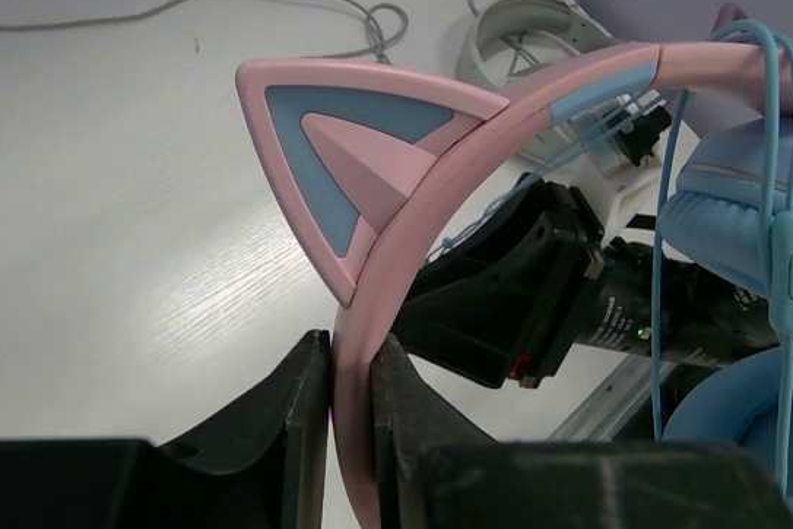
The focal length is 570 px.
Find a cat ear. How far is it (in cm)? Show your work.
Position in the image: (348, 133)
Edge pixels: (248, 61), (411, 191)
Size in pixels = sqrt((411 - 248)^2 + (191 - 61)^2) = 208 px
True size ≈ 3.8 cm
Distance = focal length * true size / size in pixels = 570 * 3.8 / 208 = 10.4 cm
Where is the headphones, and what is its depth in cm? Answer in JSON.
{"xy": [374, 151], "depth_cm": 10.8}
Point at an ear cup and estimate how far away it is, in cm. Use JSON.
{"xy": [709, 221], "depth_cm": 13.1}
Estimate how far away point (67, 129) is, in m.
0.506
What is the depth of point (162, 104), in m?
0.537
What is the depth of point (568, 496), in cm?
3.2
